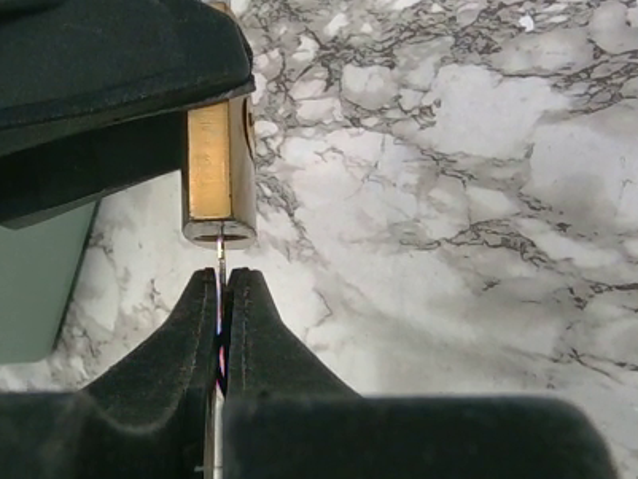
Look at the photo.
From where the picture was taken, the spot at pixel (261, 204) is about 359 millimetres away.
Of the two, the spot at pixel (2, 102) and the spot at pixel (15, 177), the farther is the spot at pixel (15, 177).
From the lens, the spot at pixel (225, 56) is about 114 millimetres away.
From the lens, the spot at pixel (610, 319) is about 230 millimetres away.
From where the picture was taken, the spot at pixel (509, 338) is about 253 millimetres away.
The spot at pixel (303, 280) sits 329 millimetres from the camera.
